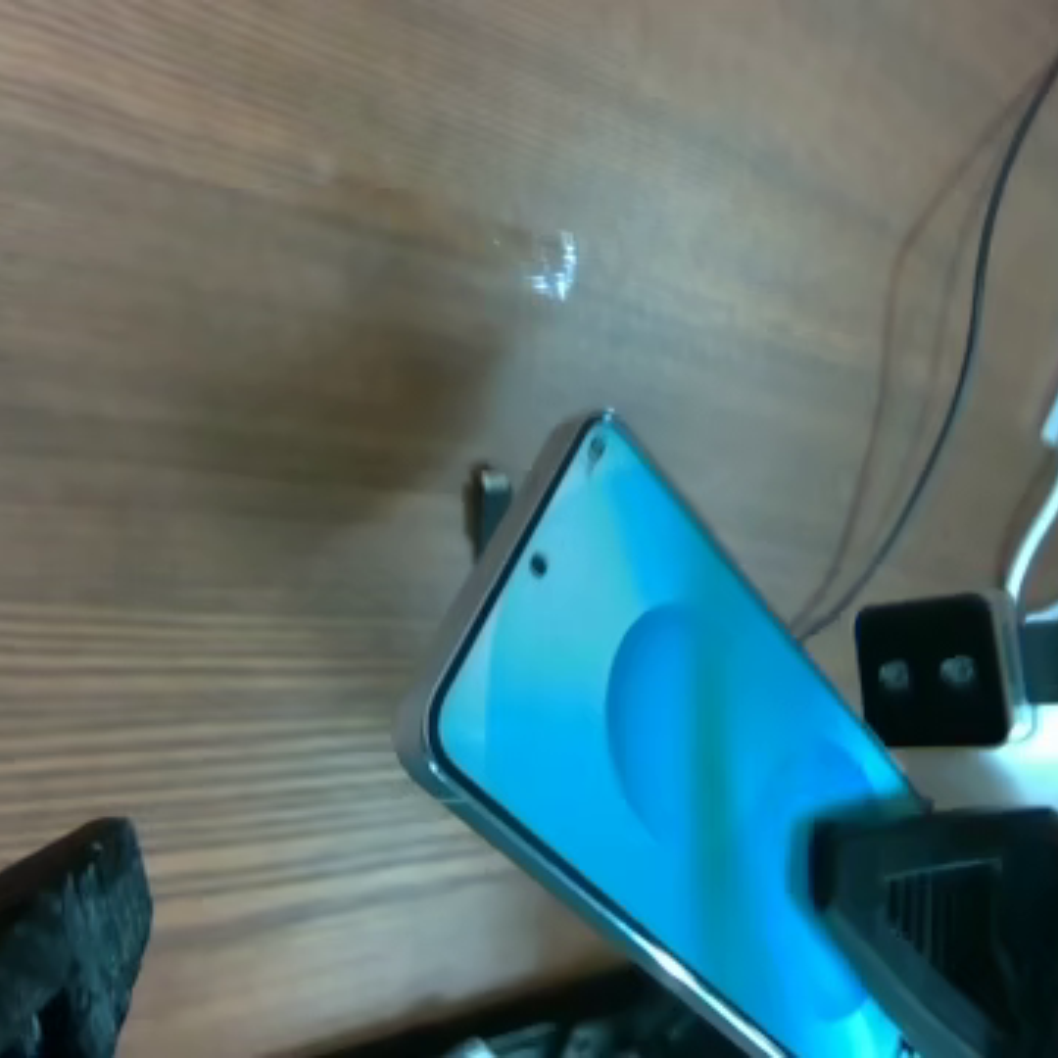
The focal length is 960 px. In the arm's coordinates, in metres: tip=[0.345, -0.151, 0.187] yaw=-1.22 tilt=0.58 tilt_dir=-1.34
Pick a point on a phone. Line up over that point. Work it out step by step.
Phone: at (627, 730)
Going straight down, the gripper lands at: (423, 678)
Offset right in the image: about 0.032 m
Offset up in the image: about -0.023 m
Image right, in the arm's axes = (cos(yaw), sin(yaw)) = (cos(-1.22), sin(-1.22)) = (0.344, -0.939)
Image up, in the arm's axes = (-sin(yaw), cos(yaw)) = (0.939, 0.344)
Move = offset right * image right + offset up * image up = 0.032 * (0.344, -0.939) + (-0.023) * (0.939, 0.344) = (-0.011, -0.038) m
New position = tip + move = (0.345, -0.151) + (-0.011, -0.038) = (0.334, -0.189) m
Distance to move = sqrt((-0.011)^2 + (-0.038)^2) = 0.040 m
Lined up already (within 0.02 m)? 0.040 >= 0.02, so no
